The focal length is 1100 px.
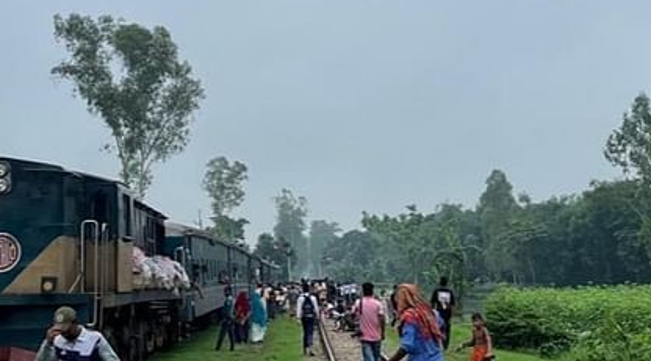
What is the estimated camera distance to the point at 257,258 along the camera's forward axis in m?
55.7

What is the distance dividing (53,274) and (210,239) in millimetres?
20523

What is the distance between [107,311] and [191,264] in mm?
13833

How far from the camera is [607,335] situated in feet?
61.3

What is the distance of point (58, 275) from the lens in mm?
15265

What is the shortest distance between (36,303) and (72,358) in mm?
6581

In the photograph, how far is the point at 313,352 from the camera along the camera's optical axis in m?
25.9

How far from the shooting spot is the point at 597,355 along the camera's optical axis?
17253 mm

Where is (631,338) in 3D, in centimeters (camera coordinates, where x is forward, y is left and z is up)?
(1766, -474, -246)

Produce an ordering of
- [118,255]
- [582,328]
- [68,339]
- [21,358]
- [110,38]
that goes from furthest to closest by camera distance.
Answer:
[110,38]
[582,328]
[118,255]
[21,358]
[68,339]

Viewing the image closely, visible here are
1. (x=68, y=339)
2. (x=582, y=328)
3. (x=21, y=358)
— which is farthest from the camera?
(x=582, y=328)

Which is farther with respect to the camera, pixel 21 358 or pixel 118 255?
pixel 118 255

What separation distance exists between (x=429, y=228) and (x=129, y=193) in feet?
177

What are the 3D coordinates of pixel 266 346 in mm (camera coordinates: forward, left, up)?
(28497, 1525, -4283)

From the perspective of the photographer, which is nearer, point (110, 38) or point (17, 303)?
point (17, 303)

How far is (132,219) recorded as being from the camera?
19.5 meters

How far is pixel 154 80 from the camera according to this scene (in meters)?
49.3

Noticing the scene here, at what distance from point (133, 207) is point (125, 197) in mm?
1720

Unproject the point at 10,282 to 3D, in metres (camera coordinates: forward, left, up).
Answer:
(15.17, 4.42, -1.43)

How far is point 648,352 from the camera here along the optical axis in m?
16.8

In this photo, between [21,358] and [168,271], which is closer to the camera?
[21,358]

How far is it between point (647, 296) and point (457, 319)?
12.4 meters

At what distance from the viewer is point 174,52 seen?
49766 mm
